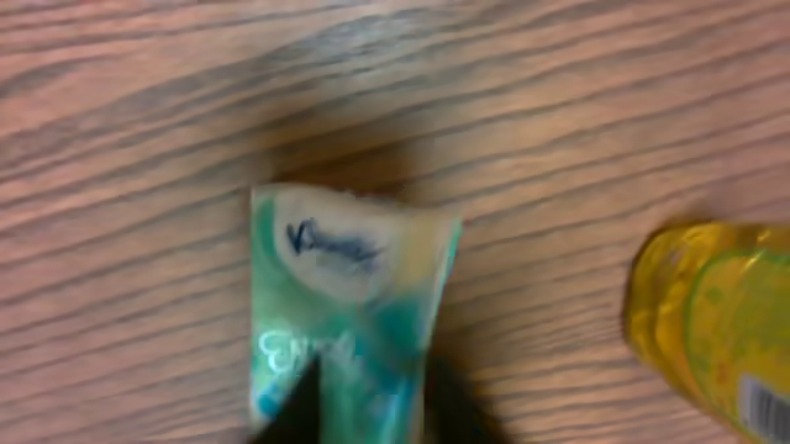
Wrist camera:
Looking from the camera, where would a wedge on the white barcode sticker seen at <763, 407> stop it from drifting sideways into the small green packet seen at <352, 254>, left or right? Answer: Left
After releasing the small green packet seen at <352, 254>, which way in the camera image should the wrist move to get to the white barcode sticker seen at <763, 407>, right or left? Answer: Right
